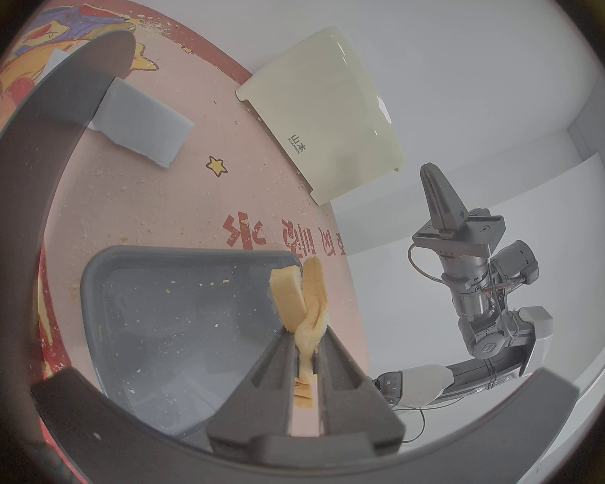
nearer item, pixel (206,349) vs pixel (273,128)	Pixel (206,349)
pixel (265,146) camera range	22 centimeters
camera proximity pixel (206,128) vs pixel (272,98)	Pixel (206,128)
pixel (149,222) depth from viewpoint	8 centimeters
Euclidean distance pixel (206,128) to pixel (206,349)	18 centimeters
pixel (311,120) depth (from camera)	19 centimeters
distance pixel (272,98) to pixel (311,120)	6 centimeters
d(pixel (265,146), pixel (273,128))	3 centimeters
